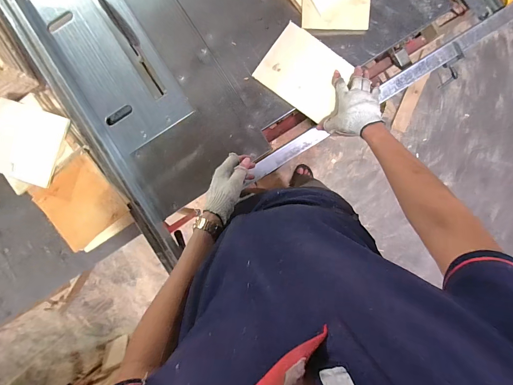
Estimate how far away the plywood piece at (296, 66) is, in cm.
65.5
